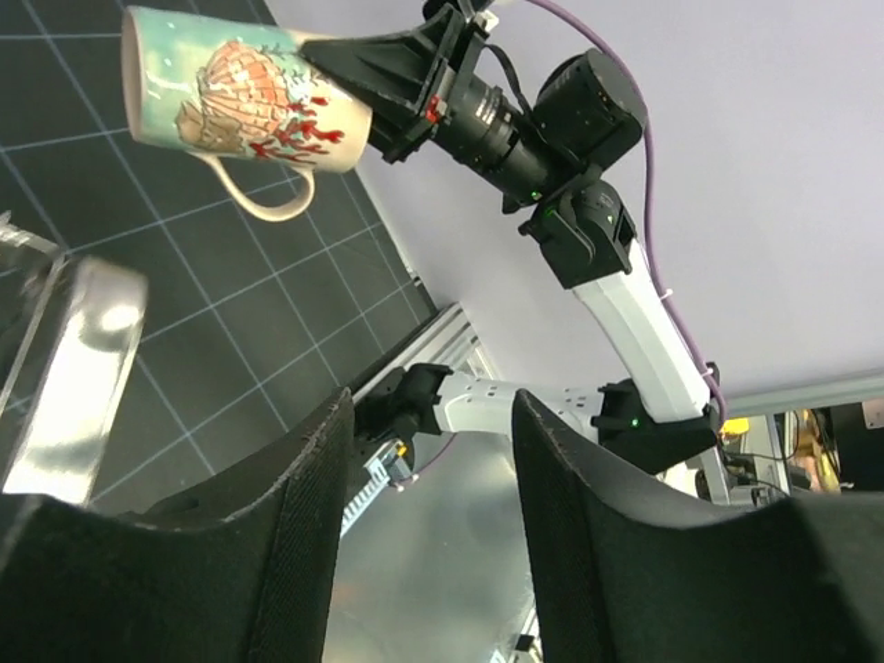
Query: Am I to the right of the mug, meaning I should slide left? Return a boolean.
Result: True
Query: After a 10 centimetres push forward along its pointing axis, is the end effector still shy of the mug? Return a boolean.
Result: True
